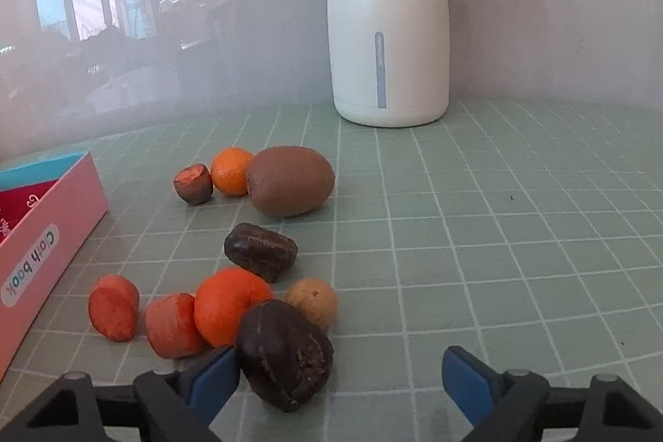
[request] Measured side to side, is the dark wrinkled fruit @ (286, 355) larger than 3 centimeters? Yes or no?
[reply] yes
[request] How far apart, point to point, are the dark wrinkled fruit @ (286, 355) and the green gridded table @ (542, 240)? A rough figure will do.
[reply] approx. 19 centimeters
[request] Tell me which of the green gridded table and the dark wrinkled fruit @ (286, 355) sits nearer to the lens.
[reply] the dark wrinkled fruit
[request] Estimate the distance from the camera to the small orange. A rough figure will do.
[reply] approx. 30 centimeters
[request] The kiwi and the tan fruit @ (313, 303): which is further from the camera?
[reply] the kiwi
